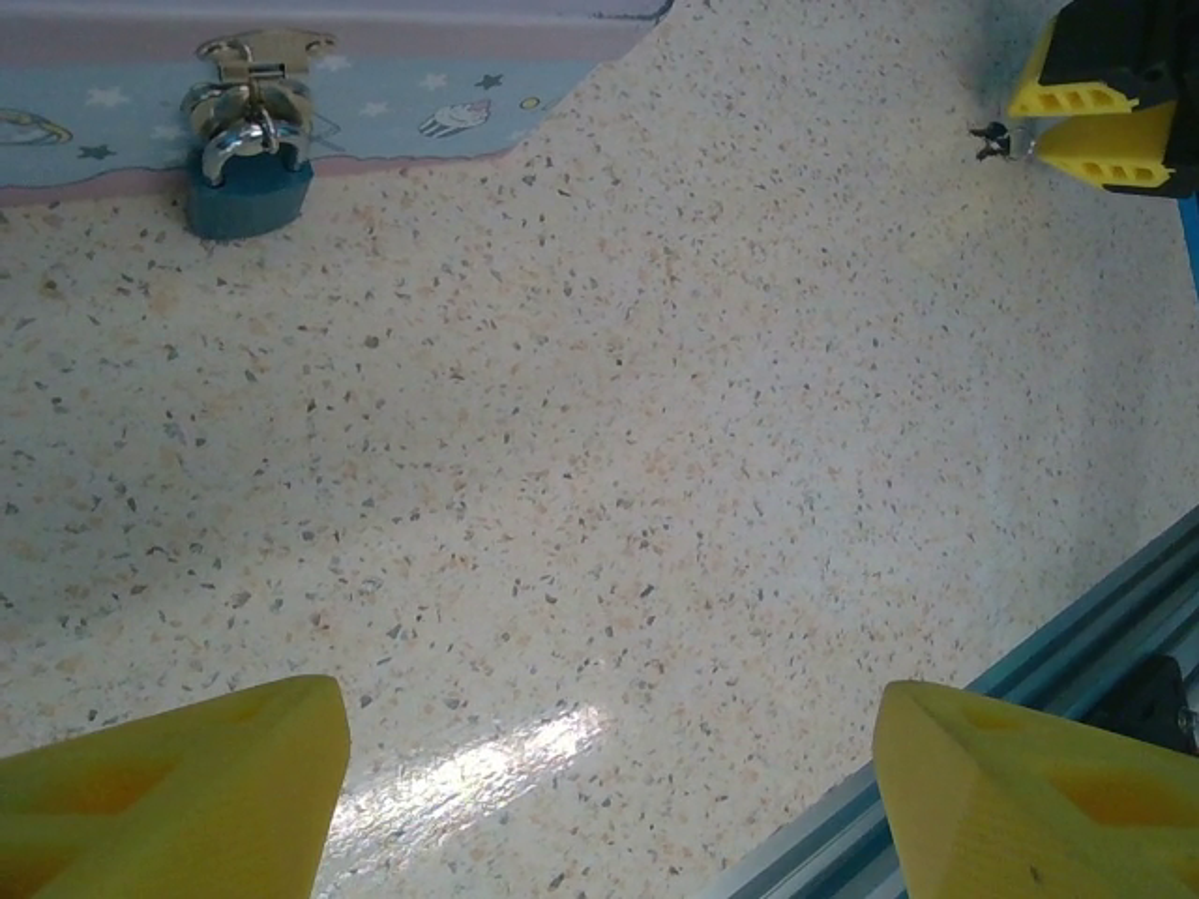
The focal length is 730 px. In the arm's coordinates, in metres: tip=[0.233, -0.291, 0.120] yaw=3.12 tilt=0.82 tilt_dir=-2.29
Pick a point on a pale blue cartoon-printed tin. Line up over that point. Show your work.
Pale blue cartoon-printed tin: at (94, 115)
Spot straight below the gripper: (369, 627)
Gap right in the image ≈ -0.063 m
Gap up in the image ≈ 0.096 m
Image right, in the arm's axes = (cos(yaw), sin(yaw)) = (cos(3.12), sin(3.12)) = (-1.000, 0.022)
Image up, in the arm's axes = (-sin(yaw), cos(yaw)) = (-0.022, -1.000)
Move = gap right × image right + gap up × image up = -0.063 × (-1.000, 0.022) + 0.096 × (-0.022, -1.000) = (0.061, -0.097) m
Target = tip + move = (0.233, -0.291) + (0.061, -0.097) = (0.294, -0.388) m
Length of the move = √(0.061² + (-0.097)²) = 0.115 m
Lined up before the move (within 0.02 m)? 0.115 ≥ 0.02, so no
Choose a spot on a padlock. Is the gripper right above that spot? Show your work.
Padlock: at (248, 178)
Spot straight below the gripper: (369, 627)
Gap right in the image ≈ -0.037 m
Gap up in the image ≈ 0.097 m
Image right, in the arm's axes = (cos(yaw), sin(yaw)) = (cos(3.12), sin(3.12)) = (-1.000, 0.022)
Image up, in the arm's axes = (-sin(yaw), cos(yaw)) = (-0.022, -1.000)
Move = gap right × image right + gap up × image up = -0.037 × (-1.000, 0.022) + 0.097 × (-0.022, -1.000) = (0.035, -0.098) m
Target = tip + move = (0.233, -0.291) + (0.035, -0.098) = (0.268, -0.389) m
Length of the move = √(0.035² + (-0.098)²) = 0.104 m
Lined up (within 0.02 m)? 0.104 ≥ 0.02, so no
